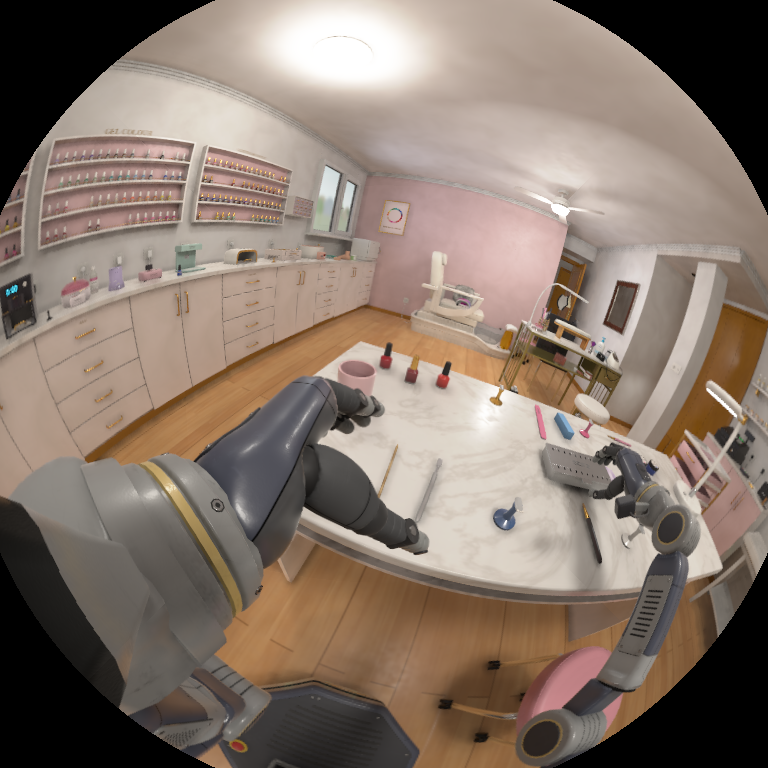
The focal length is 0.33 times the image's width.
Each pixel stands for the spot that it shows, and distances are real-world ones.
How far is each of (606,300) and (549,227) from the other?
1.457 m

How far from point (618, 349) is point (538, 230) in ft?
6.958

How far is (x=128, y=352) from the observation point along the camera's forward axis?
2.860 ft

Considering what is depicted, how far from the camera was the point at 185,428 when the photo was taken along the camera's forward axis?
1.224 m

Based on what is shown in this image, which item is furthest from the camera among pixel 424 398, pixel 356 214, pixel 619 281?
pixel 356 214

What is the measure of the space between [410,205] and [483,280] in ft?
5.571

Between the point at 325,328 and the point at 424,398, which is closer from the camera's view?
the point at 424,398

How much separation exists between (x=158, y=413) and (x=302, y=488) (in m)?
1.902

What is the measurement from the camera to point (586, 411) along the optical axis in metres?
1.494

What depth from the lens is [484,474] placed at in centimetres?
40.4

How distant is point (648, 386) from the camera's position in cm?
214.2

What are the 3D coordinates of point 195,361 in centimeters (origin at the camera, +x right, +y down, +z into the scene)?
(-130.2, -15.5, 140.5)

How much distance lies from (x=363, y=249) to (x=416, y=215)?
1.061 meters

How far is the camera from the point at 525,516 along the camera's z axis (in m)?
0.328

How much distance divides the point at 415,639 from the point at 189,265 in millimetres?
2459

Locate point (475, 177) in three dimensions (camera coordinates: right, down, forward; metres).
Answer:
(1.247, -2.813, 2.476)

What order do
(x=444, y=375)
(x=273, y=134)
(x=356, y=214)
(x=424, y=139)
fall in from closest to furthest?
(x=444, y=375) → (x=273, y=134) → (x=424, y=139) → (x=356, y=214)

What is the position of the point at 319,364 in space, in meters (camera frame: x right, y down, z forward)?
(-0.590, -0.179, 2.260)

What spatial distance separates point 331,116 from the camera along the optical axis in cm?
142.1

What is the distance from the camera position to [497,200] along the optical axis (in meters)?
2.891

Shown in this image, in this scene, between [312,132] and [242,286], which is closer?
[242,286]

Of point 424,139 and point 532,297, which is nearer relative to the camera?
point 424,139

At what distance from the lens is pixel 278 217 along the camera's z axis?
2.086 m
